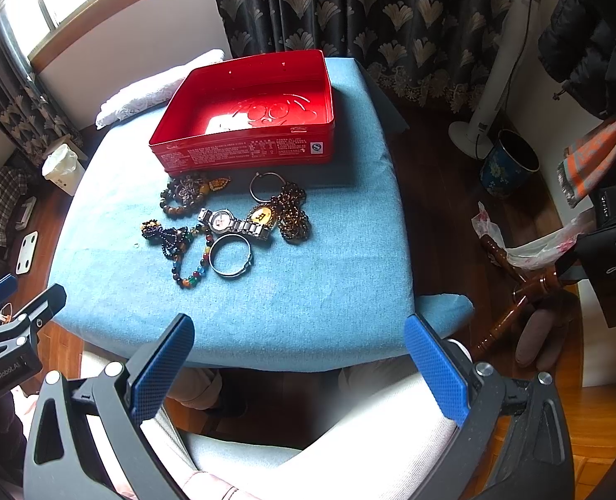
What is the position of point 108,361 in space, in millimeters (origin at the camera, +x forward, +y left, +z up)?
(268, 298, -171)

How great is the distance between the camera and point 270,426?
584mm

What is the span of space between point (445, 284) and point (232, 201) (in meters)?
0.730

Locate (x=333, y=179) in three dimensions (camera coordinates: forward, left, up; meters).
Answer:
(0.303, -0.032, 0.086)

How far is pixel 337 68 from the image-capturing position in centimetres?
40.8

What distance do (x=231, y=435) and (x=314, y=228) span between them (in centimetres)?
66.8

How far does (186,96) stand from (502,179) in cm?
106.7

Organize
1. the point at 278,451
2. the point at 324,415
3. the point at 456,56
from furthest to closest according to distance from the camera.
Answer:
the point at 456,56 > the point at 324,415 > the point at 278,451

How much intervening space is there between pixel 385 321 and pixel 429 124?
1.184m

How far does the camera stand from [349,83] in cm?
38.3

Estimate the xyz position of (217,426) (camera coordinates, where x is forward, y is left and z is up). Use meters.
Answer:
(0.574, 0.258, -0.514)

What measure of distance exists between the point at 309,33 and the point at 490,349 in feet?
4.146

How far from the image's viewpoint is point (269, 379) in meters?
0.643

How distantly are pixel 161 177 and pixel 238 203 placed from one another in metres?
0.146

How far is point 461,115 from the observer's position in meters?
0.994

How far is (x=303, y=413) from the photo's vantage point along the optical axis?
0.601 metres

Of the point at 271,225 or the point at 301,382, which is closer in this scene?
the point at 271,225

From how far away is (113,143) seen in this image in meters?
0.382

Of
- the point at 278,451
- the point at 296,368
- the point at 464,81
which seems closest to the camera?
the point at 296,368

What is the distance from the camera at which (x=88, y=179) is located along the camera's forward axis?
13.66 inches

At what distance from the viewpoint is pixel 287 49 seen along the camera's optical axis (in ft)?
2.412

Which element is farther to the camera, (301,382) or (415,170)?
(415,170)
